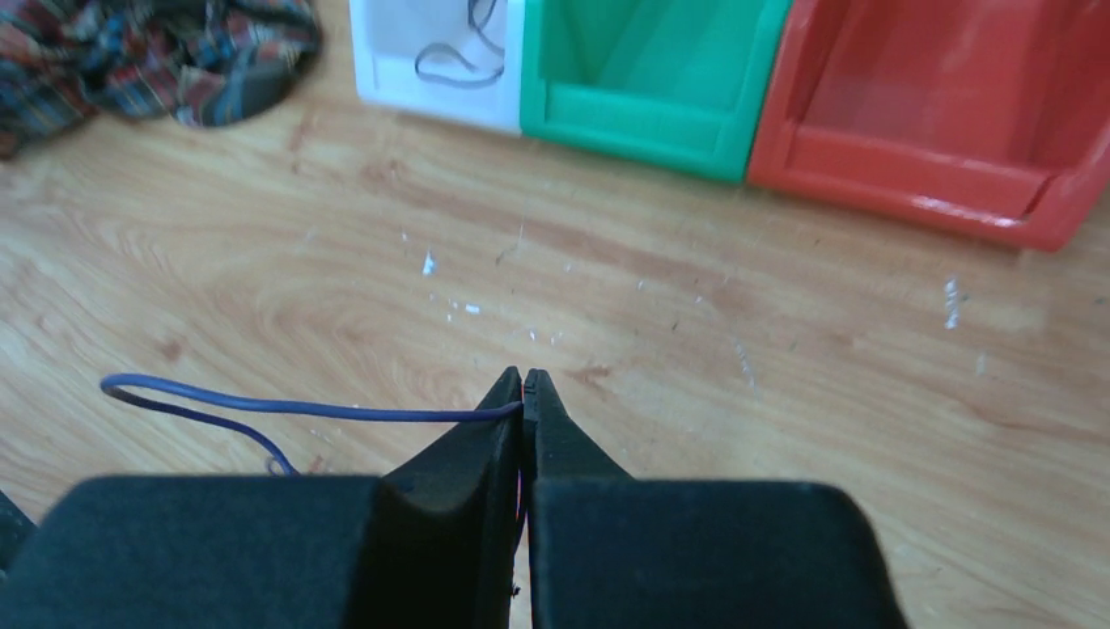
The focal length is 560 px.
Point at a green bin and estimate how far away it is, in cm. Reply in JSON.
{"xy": [645, 72], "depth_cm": 33.3}
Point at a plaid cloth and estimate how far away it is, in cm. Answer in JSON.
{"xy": [198, 59], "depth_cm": 42.9}
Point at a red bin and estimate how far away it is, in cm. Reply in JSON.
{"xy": [935, 123], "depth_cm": 27.1}
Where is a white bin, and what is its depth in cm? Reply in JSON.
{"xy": [398, 26], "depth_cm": 34.8}
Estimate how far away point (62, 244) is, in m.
0.418
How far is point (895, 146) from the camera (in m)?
0.224
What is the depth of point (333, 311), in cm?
32.4
